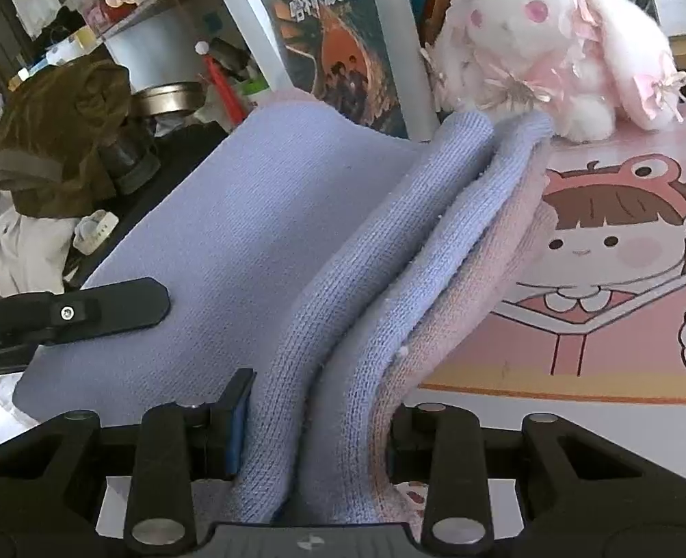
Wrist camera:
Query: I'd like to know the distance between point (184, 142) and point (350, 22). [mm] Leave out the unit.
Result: 393
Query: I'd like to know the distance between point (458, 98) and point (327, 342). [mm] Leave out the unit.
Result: 416
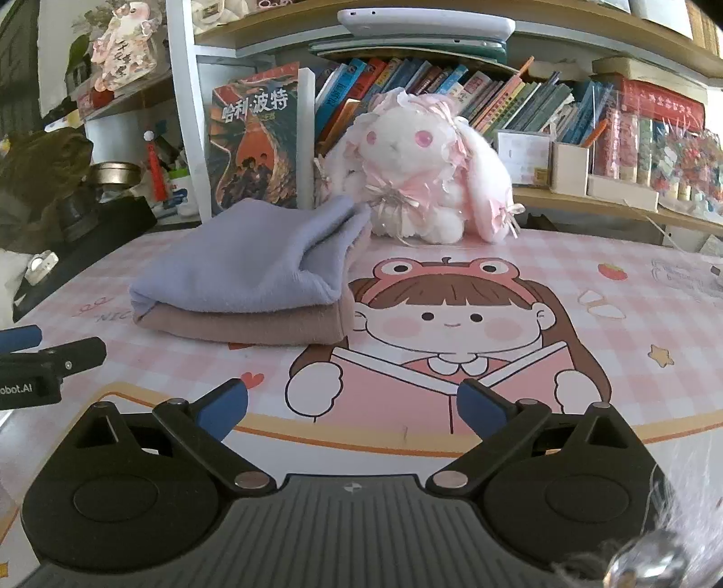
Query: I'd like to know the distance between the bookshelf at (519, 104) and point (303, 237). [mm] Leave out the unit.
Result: 397
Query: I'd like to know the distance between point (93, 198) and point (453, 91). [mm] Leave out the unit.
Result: 689
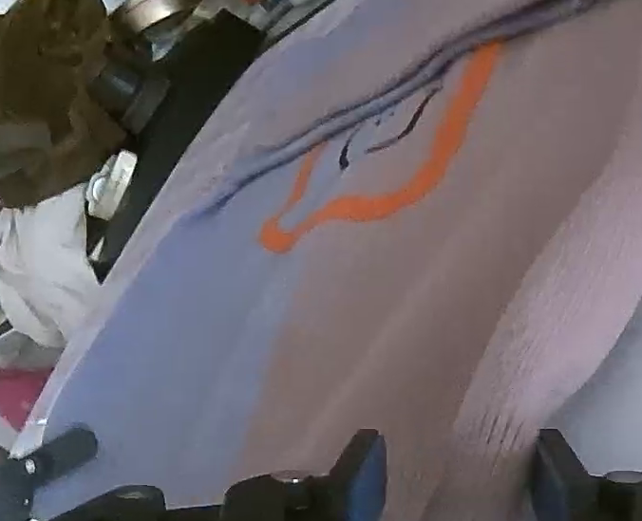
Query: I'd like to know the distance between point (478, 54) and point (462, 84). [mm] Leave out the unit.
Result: 24
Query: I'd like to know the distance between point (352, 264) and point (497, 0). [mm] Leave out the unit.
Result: 153
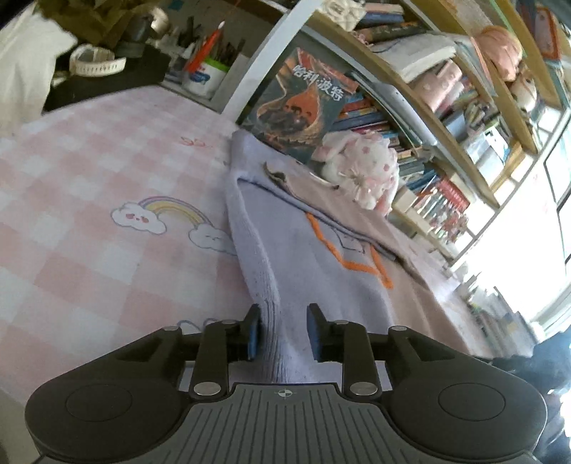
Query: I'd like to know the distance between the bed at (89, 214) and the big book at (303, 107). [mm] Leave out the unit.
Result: 497
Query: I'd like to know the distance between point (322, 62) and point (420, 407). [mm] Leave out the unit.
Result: 629
